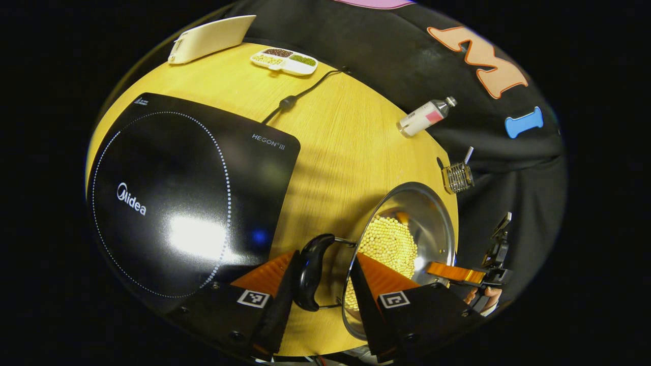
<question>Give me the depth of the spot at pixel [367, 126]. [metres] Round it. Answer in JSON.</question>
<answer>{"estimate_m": 0.33}</answer>
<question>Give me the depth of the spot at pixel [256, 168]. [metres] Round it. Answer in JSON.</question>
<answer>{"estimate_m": 0.13}</answer>
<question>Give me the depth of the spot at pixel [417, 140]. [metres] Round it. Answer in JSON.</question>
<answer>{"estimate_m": 0.46}</answer>
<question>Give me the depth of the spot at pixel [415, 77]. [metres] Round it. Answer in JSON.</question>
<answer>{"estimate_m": 0.34}</answer>
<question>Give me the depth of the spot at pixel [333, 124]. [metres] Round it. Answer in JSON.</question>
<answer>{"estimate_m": 0.28}</answer>
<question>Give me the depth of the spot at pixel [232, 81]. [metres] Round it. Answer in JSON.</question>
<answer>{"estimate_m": 0.20}</answer>
